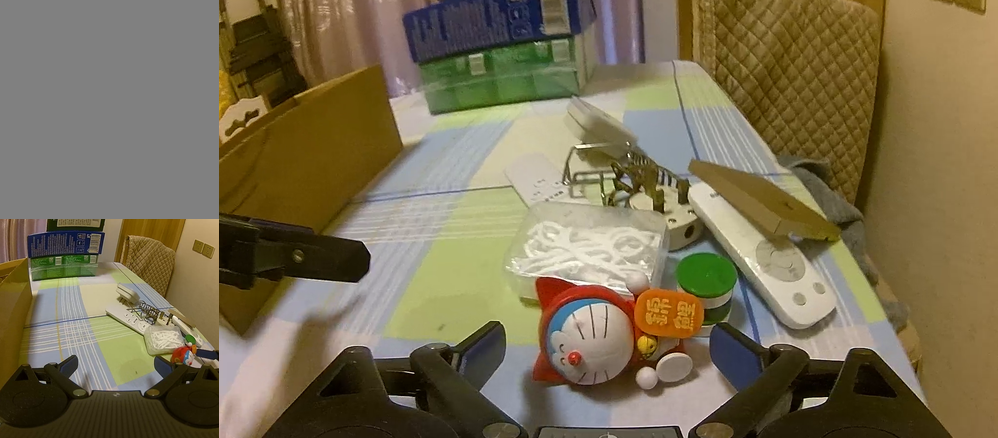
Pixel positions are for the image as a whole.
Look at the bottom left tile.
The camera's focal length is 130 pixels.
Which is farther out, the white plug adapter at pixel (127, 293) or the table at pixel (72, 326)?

The white plug adapter

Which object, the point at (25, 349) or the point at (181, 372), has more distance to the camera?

The point at (25, 349)

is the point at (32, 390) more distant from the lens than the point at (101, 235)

No

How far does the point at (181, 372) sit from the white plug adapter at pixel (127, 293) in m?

0.288 m

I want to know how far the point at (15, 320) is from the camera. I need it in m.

0.193 m

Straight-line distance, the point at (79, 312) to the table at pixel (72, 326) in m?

0.054 m

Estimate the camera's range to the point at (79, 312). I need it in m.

0.312 m

